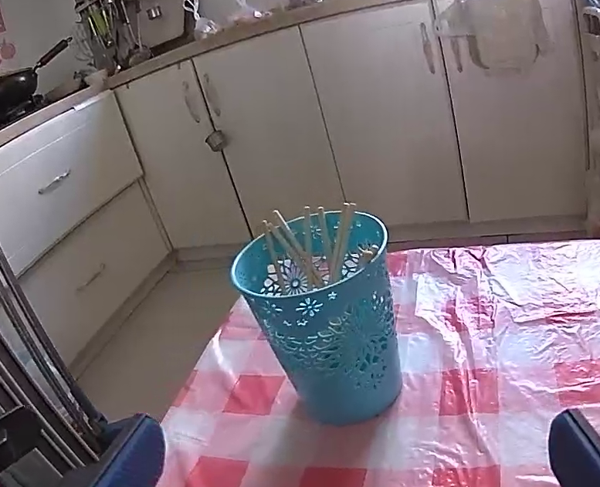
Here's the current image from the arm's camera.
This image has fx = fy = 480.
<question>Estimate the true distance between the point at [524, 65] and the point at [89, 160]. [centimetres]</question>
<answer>129.0</answer>
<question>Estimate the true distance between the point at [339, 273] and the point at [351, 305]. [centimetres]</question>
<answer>7.6</answer>
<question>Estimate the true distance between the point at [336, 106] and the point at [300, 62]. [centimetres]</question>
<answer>16.4</answer>
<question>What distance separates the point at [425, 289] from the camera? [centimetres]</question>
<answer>55.3</answer>
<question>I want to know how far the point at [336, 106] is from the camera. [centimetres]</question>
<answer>132.3</answer>
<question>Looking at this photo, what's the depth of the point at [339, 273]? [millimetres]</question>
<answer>417</answer>
